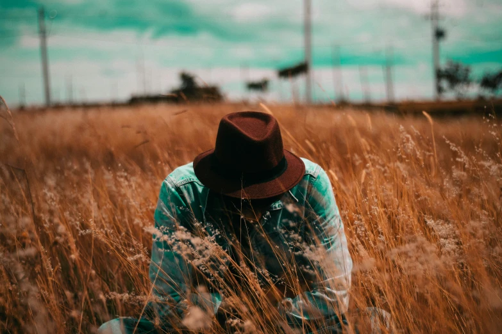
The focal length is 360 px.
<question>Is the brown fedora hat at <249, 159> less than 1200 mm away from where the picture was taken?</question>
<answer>yep</answer>
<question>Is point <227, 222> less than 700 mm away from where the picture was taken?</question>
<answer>nope</answer>
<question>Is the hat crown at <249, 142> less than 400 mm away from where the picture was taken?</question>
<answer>nope</answer>
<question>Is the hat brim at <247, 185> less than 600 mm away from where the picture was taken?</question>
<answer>nope</answer>
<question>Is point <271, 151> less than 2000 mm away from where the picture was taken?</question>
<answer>yep</answer>
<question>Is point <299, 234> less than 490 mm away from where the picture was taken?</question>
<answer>nope</answer>
